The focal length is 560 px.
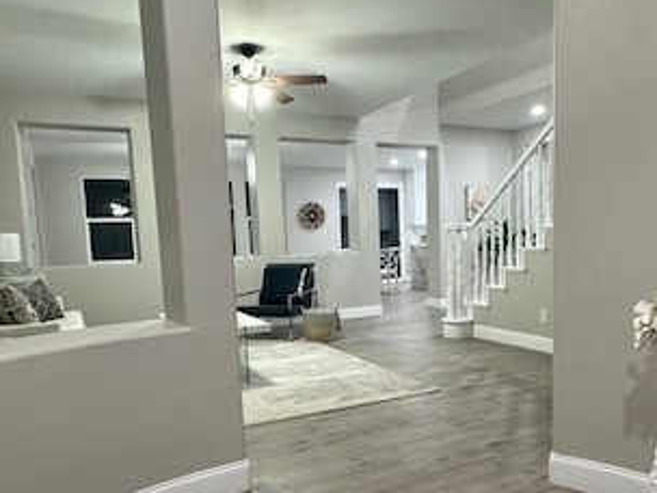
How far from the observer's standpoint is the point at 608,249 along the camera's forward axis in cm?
204

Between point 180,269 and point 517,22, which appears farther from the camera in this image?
point 517,22

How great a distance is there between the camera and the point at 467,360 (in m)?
4.58

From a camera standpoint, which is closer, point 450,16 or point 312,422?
point 312,422

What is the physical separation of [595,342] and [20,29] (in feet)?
14.0

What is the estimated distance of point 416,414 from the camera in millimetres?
3230

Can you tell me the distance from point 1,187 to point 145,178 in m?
1.33

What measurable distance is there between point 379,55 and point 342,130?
225 cm

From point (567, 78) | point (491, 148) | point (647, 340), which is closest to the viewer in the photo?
point (647, 340)

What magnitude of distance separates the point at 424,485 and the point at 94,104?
5.43 meters

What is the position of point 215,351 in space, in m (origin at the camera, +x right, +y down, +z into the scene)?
(-0.44, 0.43, 2.21)

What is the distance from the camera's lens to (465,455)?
257 cm

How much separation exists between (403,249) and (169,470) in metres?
9.80

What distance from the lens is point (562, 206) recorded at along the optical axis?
2187 millimetres

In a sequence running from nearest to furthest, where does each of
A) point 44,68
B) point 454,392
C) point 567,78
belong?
point 567,78, point 454,392, point 44,68

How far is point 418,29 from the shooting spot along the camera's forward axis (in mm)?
4328

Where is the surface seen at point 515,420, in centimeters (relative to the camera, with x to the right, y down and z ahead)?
(107, 100, 303)

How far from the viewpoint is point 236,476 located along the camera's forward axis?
2278mm

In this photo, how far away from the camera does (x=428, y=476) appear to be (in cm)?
236

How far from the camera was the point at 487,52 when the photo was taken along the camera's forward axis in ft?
16.1

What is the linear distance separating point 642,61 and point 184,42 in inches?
64.1

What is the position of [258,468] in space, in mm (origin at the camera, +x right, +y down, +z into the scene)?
(-319, 1051, 2557)

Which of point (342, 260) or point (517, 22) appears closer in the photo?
point (517, 22)
